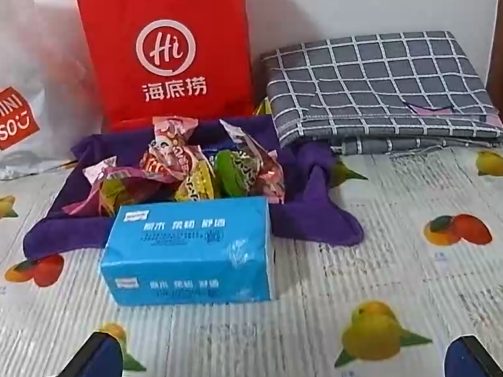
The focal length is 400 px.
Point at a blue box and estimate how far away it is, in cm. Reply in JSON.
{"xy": [166, 253], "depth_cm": 34.2}
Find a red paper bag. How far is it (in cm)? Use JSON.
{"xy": [166, 30], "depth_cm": 48.3}
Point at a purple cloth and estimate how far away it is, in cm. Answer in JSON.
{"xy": [307, 214], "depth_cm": 41.7}
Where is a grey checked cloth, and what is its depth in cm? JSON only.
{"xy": [400, 91], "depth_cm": 58.2}
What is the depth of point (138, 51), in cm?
49.9
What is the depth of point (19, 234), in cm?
46.0
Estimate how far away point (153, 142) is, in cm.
52.1
